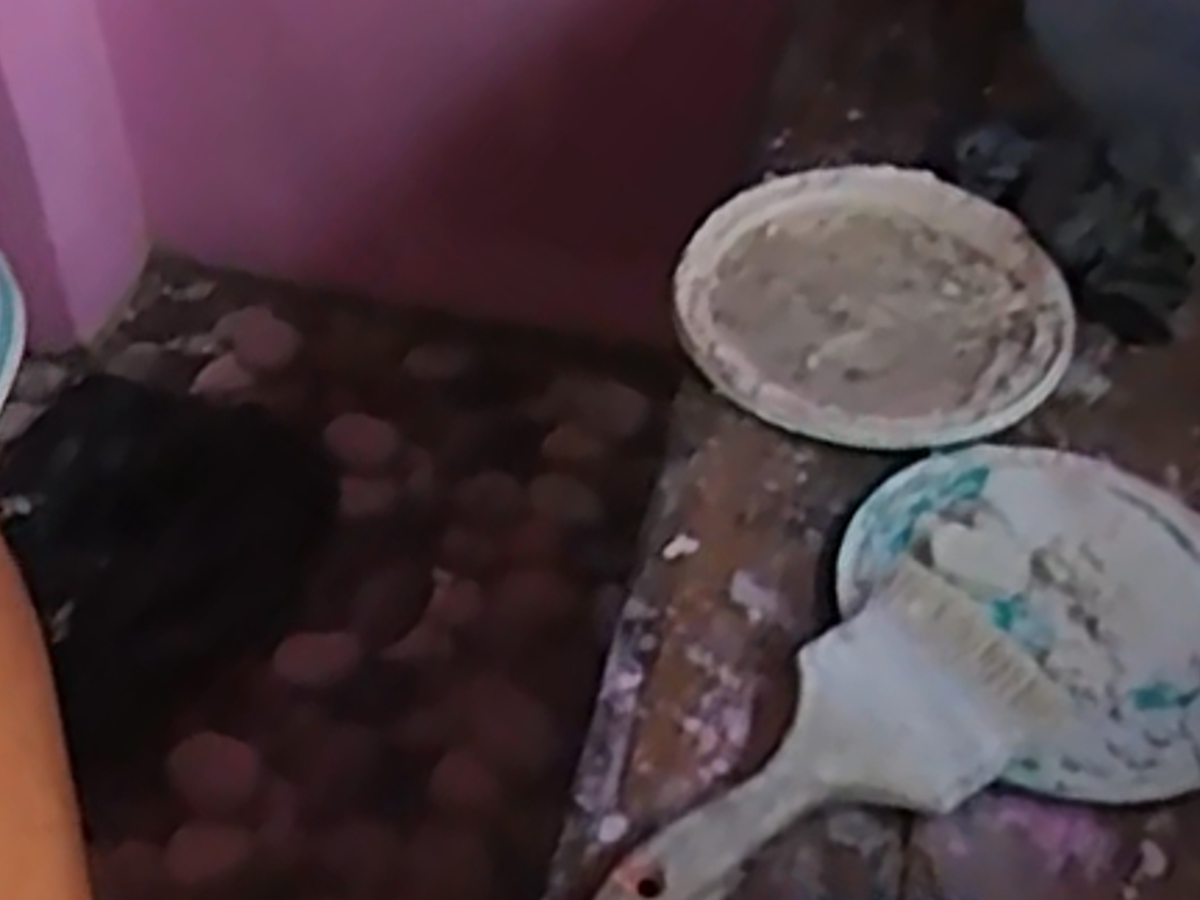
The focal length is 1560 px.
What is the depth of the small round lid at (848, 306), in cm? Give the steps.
Opposite edges: (674, 306), (1074, 306)
Physical size ~ 19.5 cm
Size in the image = 1074 - 674 = 400 px
Depth = focal length * physical size / size in the image = 1560 * 19.5 / 400 = 76.0 cm
